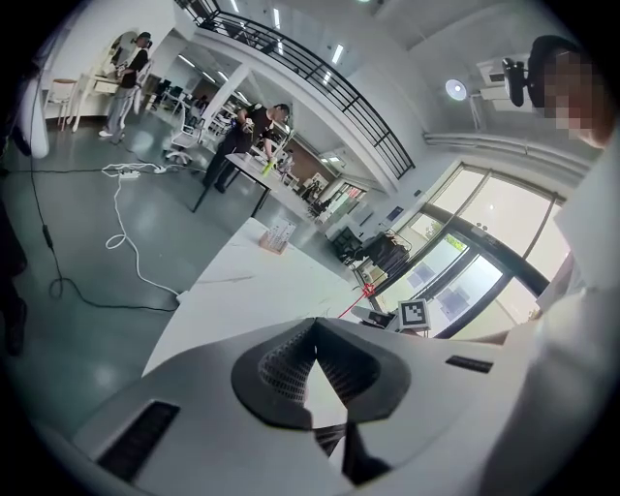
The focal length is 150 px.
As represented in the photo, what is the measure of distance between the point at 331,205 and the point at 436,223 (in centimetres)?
341.9

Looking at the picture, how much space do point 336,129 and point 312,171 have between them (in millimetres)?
2225

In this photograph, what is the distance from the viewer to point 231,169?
1977 mm

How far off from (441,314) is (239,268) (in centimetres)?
307.5

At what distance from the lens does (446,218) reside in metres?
2.604

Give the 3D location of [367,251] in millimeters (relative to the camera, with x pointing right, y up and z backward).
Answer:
(1342, -108, -3412)

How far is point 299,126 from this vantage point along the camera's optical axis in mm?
4463

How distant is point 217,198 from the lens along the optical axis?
193.6 cm

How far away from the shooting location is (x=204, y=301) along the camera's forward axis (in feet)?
0.878

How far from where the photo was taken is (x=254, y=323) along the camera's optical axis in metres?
0.317

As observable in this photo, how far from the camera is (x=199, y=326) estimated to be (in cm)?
22.3

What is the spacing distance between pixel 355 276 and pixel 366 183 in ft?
11.274

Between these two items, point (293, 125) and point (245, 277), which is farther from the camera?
point (293, 125)

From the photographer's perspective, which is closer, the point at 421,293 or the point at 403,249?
the point at 421,293

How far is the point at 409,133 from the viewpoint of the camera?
3.288 m

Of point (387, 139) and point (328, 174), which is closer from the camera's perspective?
point (387, 139)

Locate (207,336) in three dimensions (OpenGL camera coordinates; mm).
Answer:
(-201, -174, -222)

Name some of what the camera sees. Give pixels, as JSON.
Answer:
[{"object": "round ceiling lamp", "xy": [455, 89]}]
